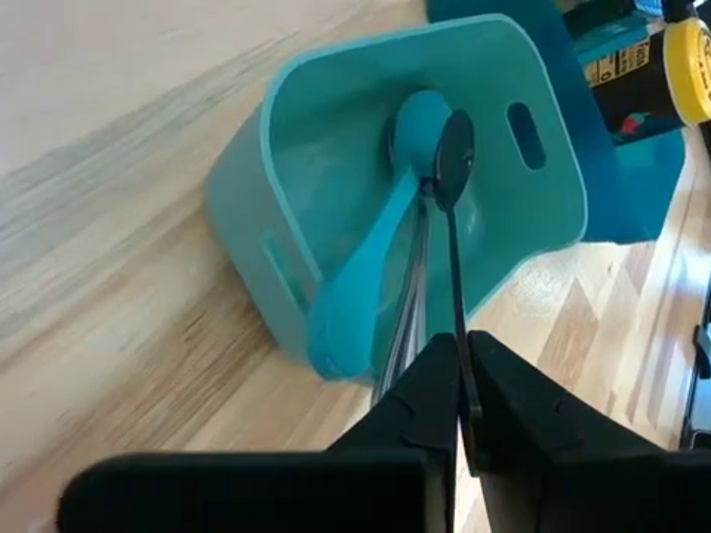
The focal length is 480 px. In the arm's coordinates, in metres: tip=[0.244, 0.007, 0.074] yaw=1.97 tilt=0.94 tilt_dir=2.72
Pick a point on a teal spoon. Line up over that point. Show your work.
Teal spoon: pixel (341, 320)
Spot straight below the gripper: (275, 366)
Error right in the picture ≈ -0.020 m, ignoring height (the point only appears right of the landing spot because of the viewpoint)
Error up in the picture ≈ 0.007 m
Picture right, in the arm's axes = (cos(yaw), sin(yaw)) = (cos(1.97), sin(1.97)) = (-0.389, 0.921)
Picture up, in the arm's axes = (-sin(yaw), cos(yaw)) = (-0.921, -0.389)
Move = error right * picture right + error up * picture up = -0.020 * (-0.389, 0.921) + 0.007 * (-0.921, -0.389) = (0.001, -0.021) m
Target = tip + move = (0.244, 0.007) + (0.001, -0.021) = (0.245, -0.014) m
Length of the move = sqrt(0.001^2 + (-0.021)^2) = 0.021 m
Lined up to begin with (within 0.02 m)? 0.021 >= 0.02, so no
